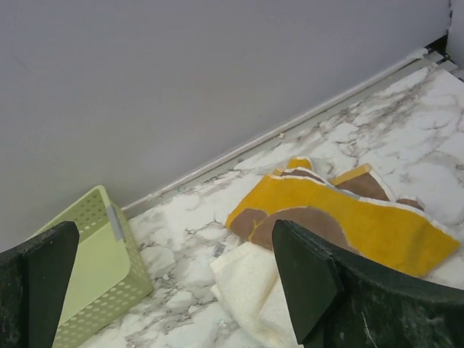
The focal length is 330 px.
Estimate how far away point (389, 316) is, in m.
0.065
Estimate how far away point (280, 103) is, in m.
0.555
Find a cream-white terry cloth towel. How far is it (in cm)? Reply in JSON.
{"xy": [248, 288], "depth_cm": 40.6}
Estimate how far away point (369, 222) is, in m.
0.377
